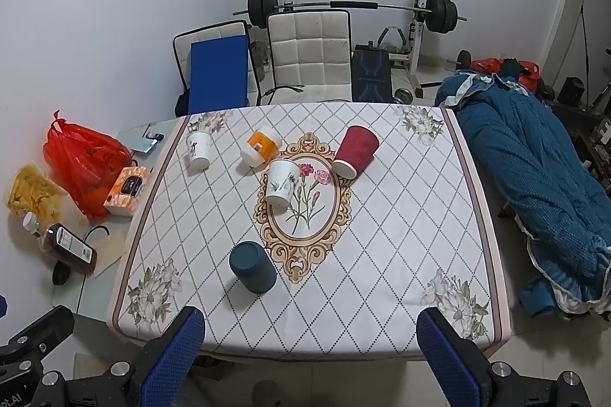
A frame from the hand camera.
1. I'm curious, is the white flowered cup at pixel 281,183 narrower than 2 cm? Reply YES or NO.
NO
2. which direction does the dark teal cup at pixel 252,266 need to be dragged to reach the red ribbed cup at pixel 355,150, right or left?
right
3. Is the dark teal cup at pixel 252,266 too wide to fit between gripper fingers opened all the way to 3.9 cm? Reply YES or NO.
YES
4. Is the red ribbed cup at pixel 355,150 narrow enough for a parallel gripper with a 4.8 cm stroke? Reply YES or NO.
NO
